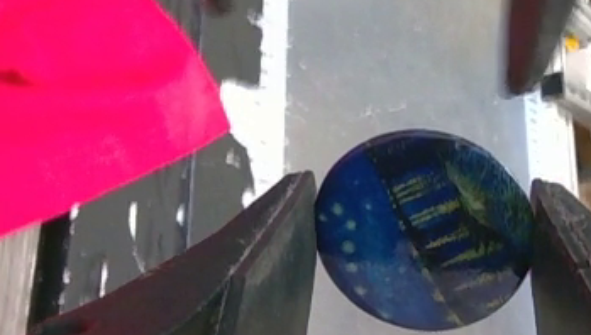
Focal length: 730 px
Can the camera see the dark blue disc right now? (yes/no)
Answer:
Yes.
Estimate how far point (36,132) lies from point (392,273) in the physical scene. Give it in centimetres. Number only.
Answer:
23
